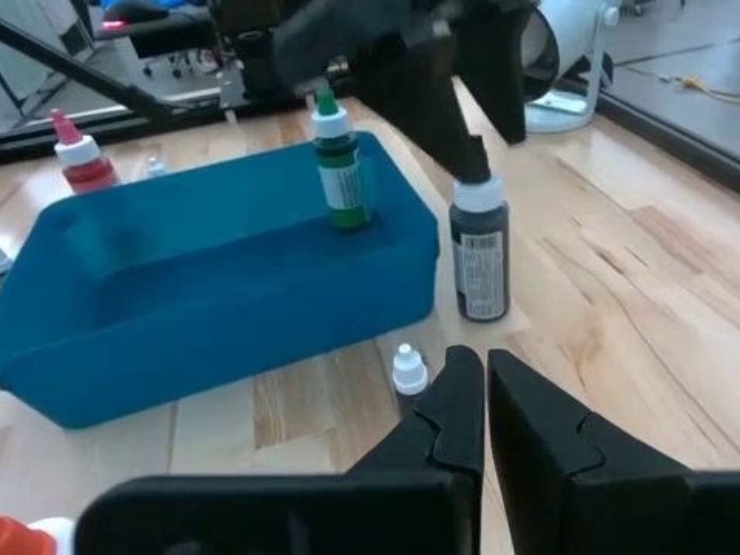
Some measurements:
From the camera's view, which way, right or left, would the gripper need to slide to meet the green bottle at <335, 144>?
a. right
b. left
b

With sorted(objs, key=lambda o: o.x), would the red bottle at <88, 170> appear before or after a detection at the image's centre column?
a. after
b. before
b

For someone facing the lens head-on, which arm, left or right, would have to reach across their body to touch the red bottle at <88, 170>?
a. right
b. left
b

